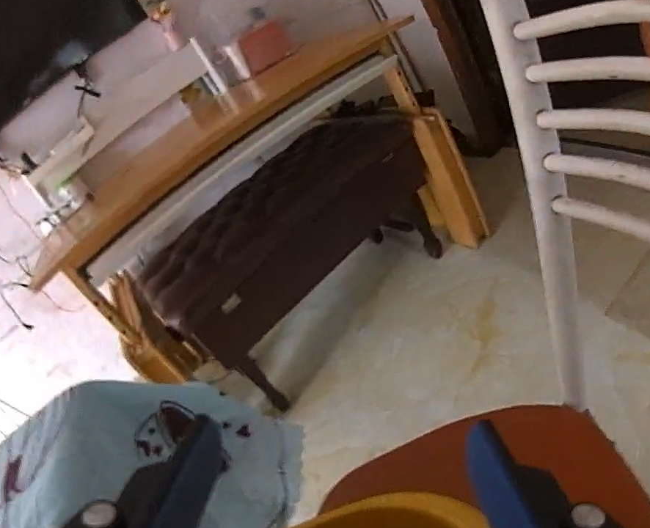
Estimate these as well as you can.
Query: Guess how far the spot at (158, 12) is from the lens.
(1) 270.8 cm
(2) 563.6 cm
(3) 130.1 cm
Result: (3)
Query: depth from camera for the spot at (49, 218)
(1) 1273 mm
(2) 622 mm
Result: (1)
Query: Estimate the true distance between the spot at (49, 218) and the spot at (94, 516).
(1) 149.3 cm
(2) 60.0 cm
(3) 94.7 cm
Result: (1)
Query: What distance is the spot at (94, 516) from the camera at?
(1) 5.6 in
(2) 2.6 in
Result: (2)
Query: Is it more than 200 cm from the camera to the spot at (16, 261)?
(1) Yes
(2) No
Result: (2)
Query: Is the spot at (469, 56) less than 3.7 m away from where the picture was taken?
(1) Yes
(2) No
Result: (1)
